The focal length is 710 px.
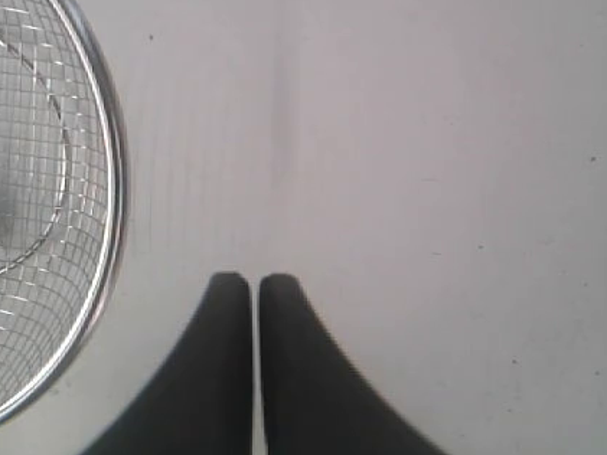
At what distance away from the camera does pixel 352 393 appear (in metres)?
0.084

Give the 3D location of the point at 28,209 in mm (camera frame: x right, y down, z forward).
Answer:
(-110, -7, 276)

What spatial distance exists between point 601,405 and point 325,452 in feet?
0.709

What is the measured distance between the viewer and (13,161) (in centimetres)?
27.4

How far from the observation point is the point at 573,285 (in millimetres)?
255

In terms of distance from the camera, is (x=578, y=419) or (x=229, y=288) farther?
(x=578, y=419)

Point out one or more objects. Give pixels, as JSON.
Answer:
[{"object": "basket mesh", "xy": [94, 94]}]

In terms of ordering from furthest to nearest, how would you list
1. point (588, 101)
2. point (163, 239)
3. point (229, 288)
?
point (163, 239) > point (588, 101) > point (229, 288)

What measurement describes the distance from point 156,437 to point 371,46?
0.198 metres

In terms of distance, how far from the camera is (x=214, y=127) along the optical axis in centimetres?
26.2

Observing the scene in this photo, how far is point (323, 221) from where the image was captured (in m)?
0.263

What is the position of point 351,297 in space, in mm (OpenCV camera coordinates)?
(17, 25, 266)

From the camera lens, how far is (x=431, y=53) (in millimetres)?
247

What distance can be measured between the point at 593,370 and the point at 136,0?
209 millimetres

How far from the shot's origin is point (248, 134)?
0.856ft

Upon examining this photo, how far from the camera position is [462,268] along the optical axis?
0.849 feet

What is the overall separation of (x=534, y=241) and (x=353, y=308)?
0.067m

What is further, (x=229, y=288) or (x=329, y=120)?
(x=329, y=120)
